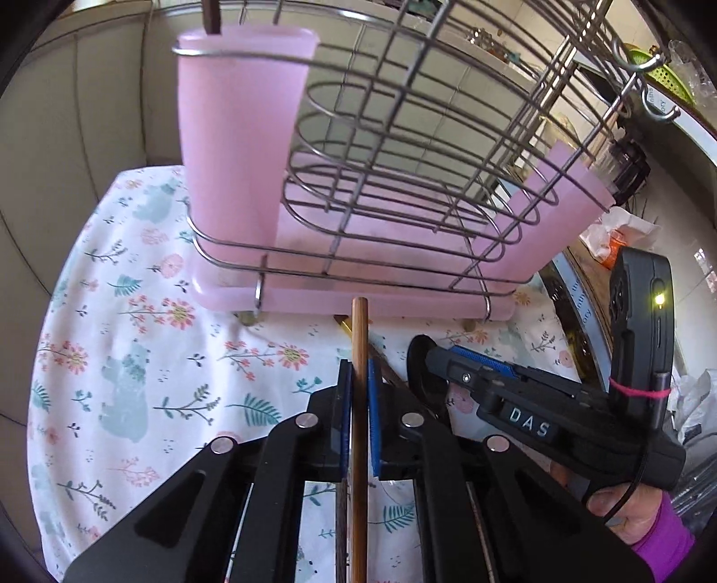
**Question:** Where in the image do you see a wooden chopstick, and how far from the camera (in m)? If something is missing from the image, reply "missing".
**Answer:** (359, 323), 0.124 m

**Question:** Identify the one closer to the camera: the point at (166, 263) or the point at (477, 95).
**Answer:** The point at (166, 263).

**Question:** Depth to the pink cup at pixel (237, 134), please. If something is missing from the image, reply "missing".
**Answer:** 0.084 m.

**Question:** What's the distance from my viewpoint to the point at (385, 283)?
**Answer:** 0.178 m.

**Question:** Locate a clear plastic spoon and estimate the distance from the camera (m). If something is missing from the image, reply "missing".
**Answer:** missing

